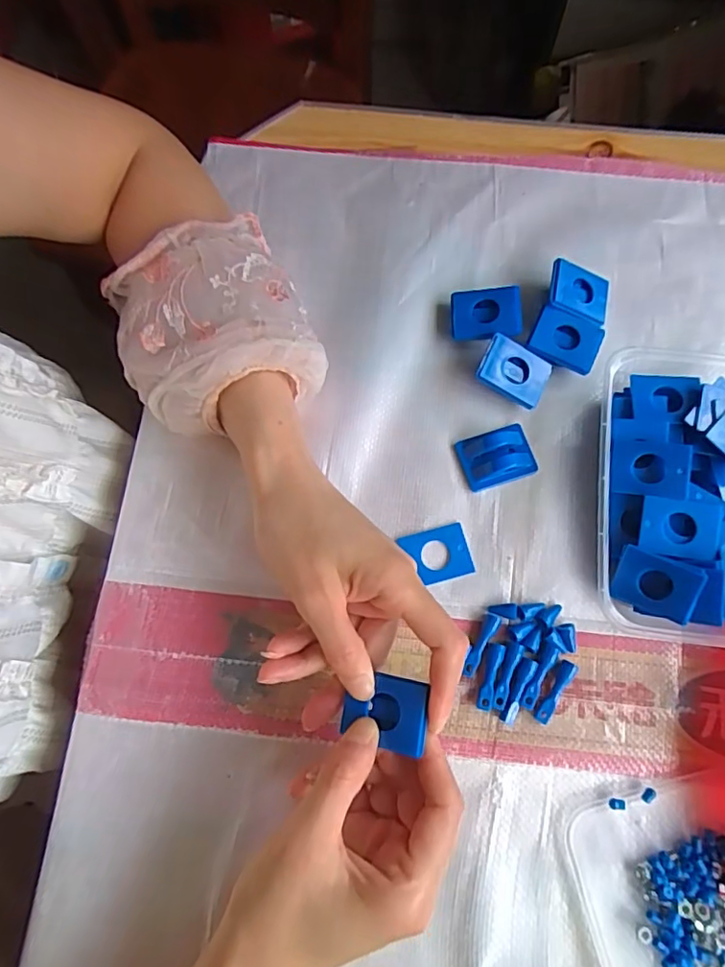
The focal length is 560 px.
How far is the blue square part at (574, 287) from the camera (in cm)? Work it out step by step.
Edges: (550, 280), (607, 304)
Physical size ≈ 4.0 cm
Size in the image = √((607 − 550)² + (304 − 280)²) = 62 px
Distance from the camera = focal length × physical size / size in the image = 560 × 4.0 / 62 = 36.1 cm
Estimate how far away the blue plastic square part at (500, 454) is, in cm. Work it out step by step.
Edges: (460, 469), (530, 446)
Physical size ≈ 4.6 cm
Size in the image = √((530 − 460)² + (469 − 446)²) = 74 px
Distance from the camera = focal length × physical size / size in the image = 560 × 4.6 / 74 = 34.8 cm
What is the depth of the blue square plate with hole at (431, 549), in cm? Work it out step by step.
Edges: (397, 544), (462, 526)
Physical size ≈ 4.1 cm
Size in the image = √((462 − 397)² + (544 − 526)²) = 67 px
Distance from the camera = focal length × physical size / size in the image = 560 × 4.1 / 67 = 34.3 cm
